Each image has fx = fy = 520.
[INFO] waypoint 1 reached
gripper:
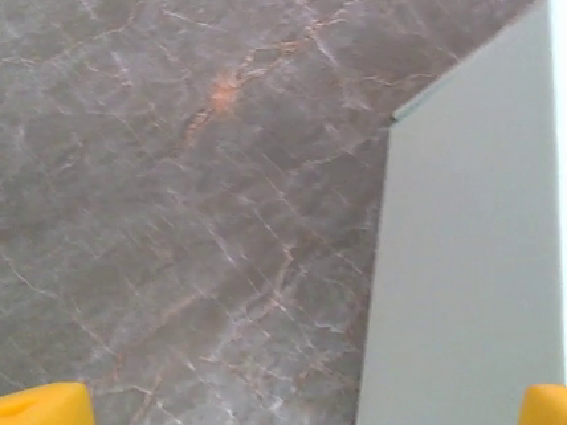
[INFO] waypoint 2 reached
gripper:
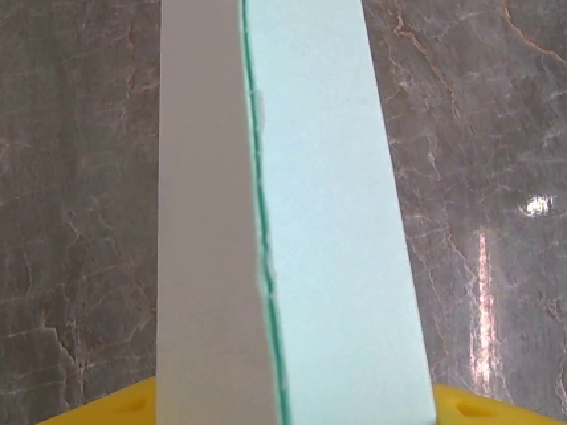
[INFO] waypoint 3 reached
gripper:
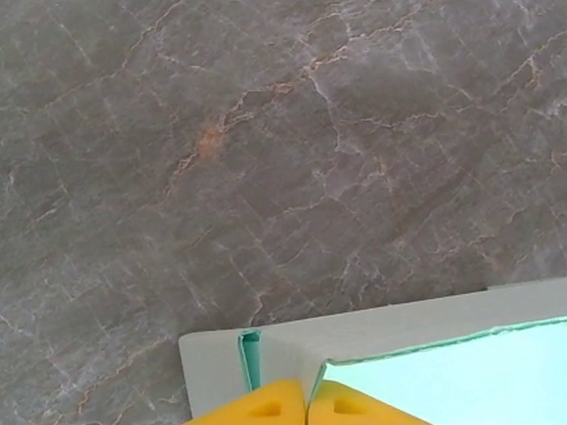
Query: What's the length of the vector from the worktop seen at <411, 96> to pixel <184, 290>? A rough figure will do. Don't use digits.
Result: Fifteen centimetres.
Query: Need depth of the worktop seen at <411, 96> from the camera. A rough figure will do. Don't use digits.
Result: Twenty-seven centimetres.
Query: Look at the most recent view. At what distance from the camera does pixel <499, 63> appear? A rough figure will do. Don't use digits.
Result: Twenty-nine centimetres.
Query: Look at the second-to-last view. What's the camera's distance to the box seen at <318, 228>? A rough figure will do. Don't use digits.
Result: Eight centimetres.
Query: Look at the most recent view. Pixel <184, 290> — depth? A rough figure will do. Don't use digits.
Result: Twenty-two centimetres.
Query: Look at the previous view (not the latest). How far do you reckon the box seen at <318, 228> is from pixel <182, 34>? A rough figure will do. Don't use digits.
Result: Five centimetres.
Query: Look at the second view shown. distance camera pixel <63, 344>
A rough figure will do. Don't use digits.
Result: Twenty-one centimetres.
